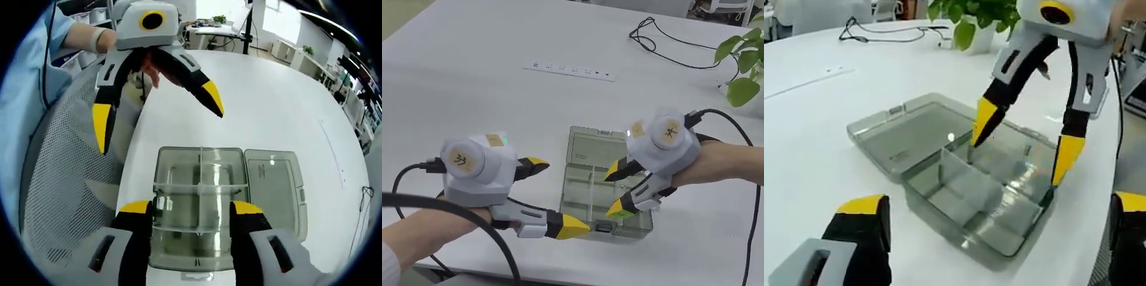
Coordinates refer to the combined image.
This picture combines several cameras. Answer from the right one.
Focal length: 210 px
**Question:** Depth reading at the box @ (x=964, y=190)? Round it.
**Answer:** 9 inches

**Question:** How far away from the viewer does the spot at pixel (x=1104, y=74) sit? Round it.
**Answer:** 6 inches

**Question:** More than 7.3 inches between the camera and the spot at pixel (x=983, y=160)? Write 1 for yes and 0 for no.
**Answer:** 1

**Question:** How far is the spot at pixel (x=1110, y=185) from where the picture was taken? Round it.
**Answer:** 10 inches

